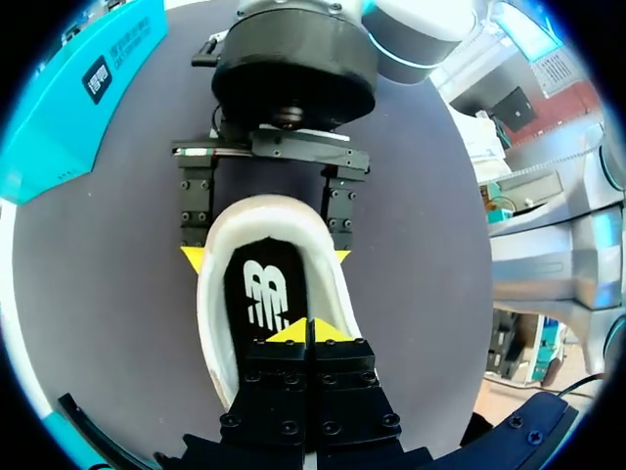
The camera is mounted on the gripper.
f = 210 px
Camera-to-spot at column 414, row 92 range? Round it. 12 inches
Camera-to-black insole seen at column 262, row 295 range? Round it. 6 inches
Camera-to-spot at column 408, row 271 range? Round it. 9 inches
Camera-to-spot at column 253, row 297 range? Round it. 5 inches
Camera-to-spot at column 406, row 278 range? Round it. 9 inches
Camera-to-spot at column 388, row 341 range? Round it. 8 inches
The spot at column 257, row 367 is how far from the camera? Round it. 3 inches
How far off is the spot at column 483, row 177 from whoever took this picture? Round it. 34 inches
